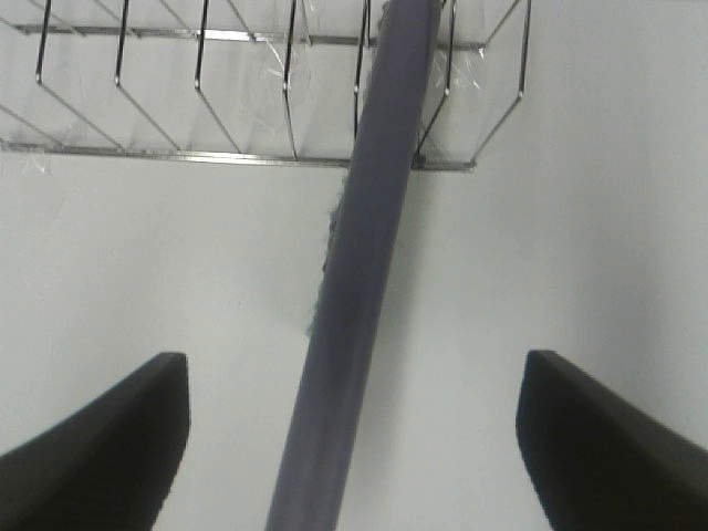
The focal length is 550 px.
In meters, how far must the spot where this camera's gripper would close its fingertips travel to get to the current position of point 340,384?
0.111

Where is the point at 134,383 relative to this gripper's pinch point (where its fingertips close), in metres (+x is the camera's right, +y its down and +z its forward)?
(-0.039, -0.007, -0.023)

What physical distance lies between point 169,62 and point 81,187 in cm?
9.9

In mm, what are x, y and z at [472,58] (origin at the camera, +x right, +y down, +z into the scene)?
(78, -123, 364)

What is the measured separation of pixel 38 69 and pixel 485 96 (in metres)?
0.288

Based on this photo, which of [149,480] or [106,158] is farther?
[106,158]

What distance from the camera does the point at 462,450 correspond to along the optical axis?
0.343 meters

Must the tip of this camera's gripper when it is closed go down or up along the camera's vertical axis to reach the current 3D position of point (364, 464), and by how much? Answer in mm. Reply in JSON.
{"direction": "down", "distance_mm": 103}

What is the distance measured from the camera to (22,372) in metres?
0.347

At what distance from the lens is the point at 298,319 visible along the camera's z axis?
35.0 cm

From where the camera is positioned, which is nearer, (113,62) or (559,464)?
(559,464)

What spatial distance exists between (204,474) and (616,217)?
0.997 ft

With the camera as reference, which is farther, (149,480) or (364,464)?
(364,464)

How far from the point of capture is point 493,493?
0.341m

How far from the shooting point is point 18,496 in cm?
6.7

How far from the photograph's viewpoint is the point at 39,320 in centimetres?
35.0

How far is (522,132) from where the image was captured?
359 mm

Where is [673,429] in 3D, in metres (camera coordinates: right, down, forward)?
(0.196, 0.113, 0.344)

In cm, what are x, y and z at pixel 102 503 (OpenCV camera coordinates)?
(-3.2, 3.3, 7.1)

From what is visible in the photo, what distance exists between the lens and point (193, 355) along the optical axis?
349 mm

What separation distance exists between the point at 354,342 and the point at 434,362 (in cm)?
13.0

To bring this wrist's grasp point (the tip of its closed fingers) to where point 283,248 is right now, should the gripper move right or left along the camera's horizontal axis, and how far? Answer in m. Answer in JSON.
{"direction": "left", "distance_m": 0.045}

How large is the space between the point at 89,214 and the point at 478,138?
10.01 inches

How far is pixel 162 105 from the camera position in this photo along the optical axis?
0.362 m

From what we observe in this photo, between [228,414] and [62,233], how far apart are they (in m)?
0.155
